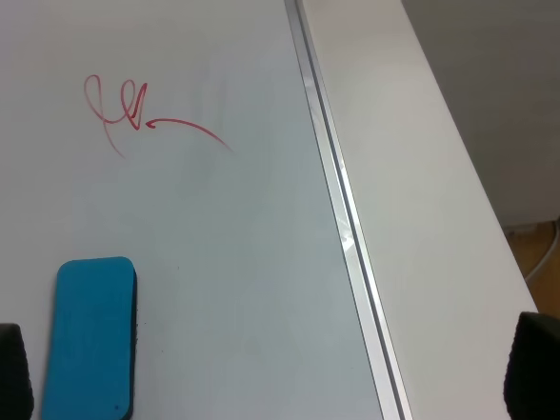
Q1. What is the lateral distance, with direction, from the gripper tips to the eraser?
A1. 113 millimeters left.

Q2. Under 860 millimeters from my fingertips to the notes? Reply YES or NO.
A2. YES.

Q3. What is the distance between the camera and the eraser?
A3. 388 millimeters.

